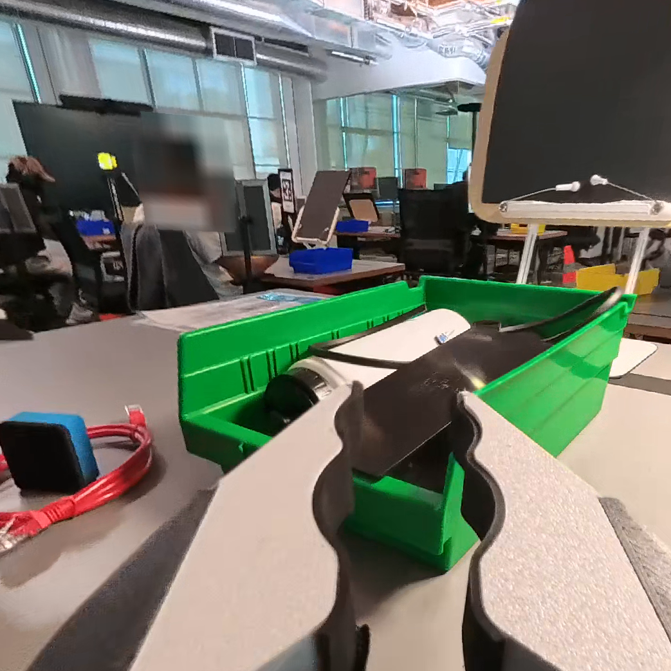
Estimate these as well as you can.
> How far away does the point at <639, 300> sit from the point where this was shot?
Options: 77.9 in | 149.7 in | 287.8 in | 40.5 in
77.9 in
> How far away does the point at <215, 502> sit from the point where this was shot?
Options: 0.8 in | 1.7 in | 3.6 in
3.6 in
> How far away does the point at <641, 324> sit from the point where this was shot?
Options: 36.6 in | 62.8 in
62.8 in
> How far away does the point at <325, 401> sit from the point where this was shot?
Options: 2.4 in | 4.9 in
4.9 in
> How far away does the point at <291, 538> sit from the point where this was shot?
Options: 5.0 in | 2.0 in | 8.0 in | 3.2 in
3.2 in
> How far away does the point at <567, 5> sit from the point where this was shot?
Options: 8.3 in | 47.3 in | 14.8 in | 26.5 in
26.5 in
